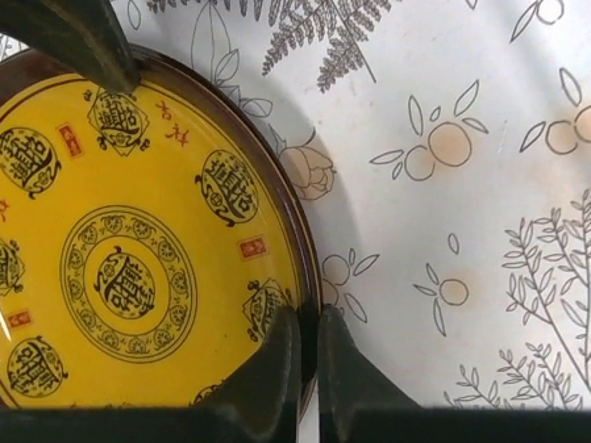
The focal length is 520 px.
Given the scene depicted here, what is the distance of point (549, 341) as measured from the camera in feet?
0.470

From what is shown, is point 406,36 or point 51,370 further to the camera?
point 51,370

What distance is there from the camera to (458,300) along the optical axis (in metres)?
0.151

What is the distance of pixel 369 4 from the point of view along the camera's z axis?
0.148 m

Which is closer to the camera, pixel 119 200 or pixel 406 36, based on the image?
pixel 406 36

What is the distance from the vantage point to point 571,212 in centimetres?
13.7

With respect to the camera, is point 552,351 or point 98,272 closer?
point 552,351

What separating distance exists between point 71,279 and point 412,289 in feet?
0.383

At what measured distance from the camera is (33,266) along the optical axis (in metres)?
0.186

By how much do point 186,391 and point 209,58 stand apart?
10.9 centimetres

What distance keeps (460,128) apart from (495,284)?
4.6 centimetres

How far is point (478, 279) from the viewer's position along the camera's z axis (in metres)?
0.148

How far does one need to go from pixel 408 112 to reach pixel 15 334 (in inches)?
6.32

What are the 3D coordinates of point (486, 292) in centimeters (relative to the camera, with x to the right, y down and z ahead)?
(5.6, 2.1, 14.8)

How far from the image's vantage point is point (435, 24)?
0.143 m

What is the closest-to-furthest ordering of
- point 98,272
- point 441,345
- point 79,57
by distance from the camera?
1. point 79,57
2. point 441,345
3. point 98,272

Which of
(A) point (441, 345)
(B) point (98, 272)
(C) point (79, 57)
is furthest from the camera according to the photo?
(B) point (98, 272)

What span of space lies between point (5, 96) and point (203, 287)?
91 millimetres

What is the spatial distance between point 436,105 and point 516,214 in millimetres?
38

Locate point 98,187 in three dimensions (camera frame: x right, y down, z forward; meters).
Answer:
(-0.065, -0.011, 0.173)

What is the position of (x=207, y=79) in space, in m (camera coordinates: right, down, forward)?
(-0.028, -0.045, 0.168)

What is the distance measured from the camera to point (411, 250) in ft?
0.503

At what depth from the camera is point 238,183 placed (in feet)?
0.509
